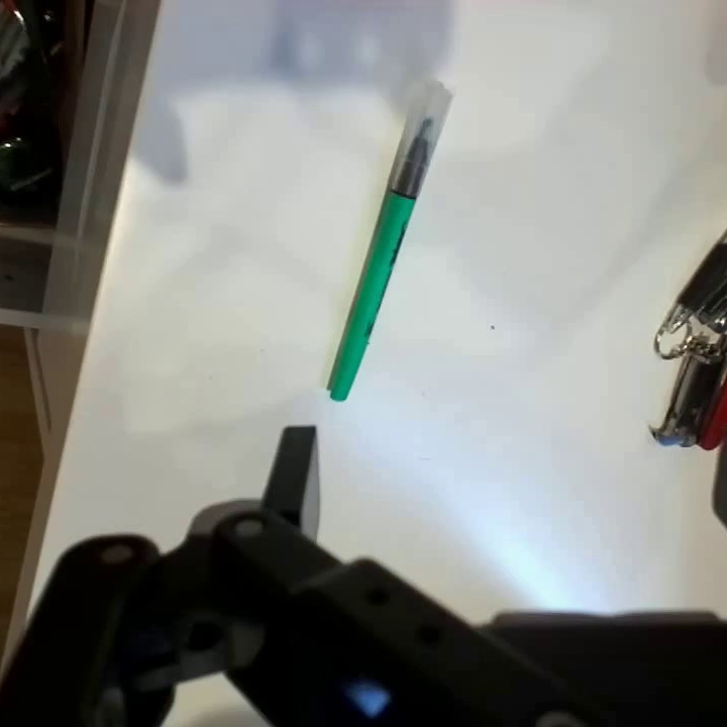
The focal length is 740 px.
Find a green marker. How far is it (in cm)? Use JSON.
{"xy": [425, 119], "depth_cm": 30.2}
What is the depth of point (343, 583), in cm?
9.4
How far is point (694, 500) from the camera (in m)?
0.52
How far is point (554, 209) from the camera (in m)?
0.35
